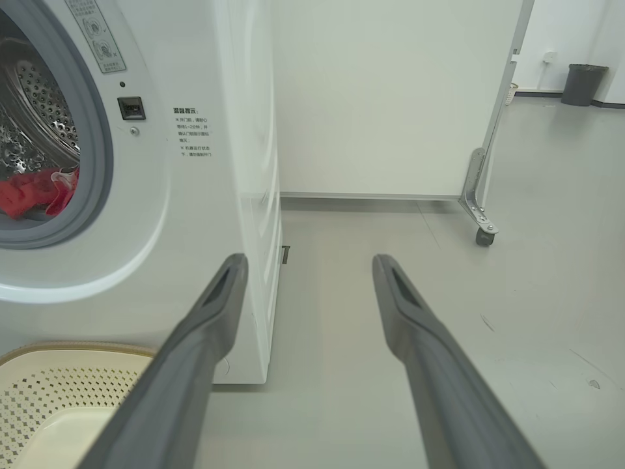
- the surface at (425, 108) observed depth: 36 inches
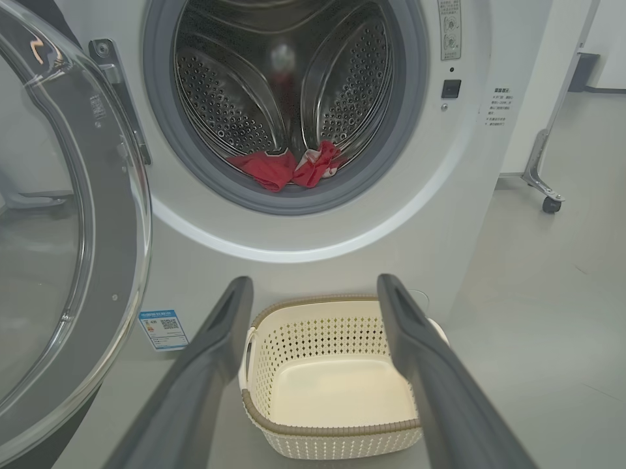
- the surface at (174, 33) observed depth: 15 inches
